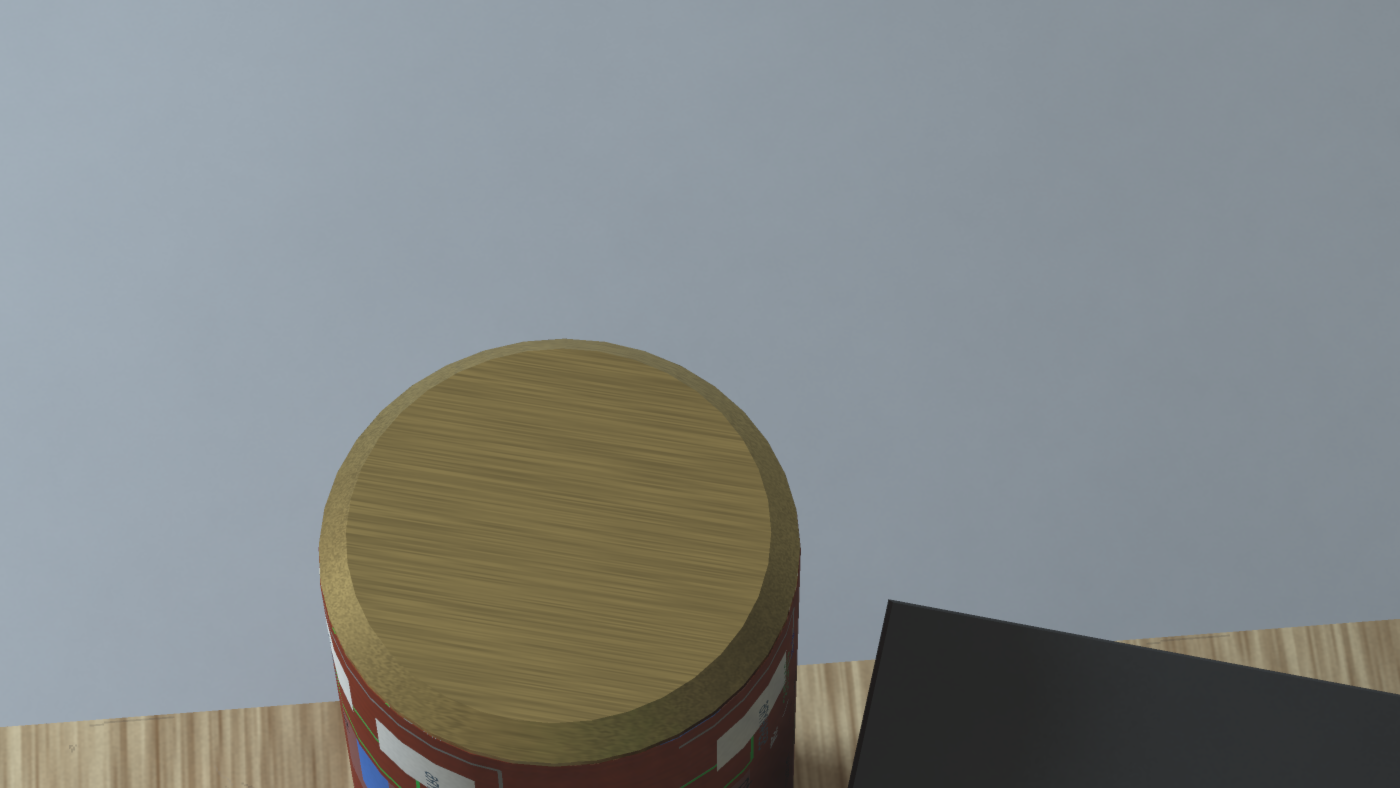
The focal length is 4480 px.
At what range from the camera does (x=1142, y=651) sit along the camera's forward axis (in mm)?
633

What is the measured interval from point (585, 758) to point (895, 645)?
0.190 ft

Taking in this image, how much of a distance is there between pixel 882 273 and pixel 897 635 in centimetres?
15.0

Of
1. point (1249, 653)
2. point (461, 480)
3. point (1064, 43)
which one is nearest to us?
point (461, 480)

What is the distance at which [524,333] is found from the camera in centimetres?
76.9

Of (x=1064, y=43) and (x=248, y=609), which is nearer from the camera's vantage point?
(x=248, y=609)

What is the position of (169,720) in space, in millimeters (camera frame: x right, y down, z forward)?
(-87, 53, 732)

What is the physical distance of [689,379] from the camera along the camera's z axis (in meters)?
0.624

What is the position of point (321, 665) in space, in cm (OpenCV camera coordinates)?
(-6.2, 4.5, 73.7)

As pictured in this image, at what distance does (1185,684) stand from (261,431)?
195mm

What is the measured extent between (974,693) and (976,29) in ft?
0.661

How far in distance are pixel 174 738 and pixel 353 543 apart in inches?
5.18

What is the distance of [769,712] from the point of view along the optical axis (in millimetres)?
622

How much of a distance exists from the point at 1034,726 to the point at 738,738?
43 millimetres

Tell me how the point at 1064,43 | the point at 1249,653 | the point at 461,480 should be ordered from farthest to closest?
the point at 1064,43 > the point at 1249,653 > the point at 461,480

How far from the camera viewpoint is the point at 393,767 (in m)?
0.621

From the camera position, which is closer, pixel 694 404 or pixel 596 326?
pixel 694 404

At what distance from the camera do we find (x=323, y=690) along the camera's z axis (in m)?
0.735

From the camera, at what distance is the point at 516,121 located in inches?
31.13

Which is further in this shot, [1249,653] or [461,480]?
[1249,653]

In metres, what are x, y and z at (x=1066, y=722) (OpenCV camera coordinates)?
(0.051, 0.046, 0.628)

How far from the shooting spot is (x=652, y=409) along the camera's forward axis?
0.620m

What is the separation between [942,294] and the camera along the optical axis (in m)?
0.772
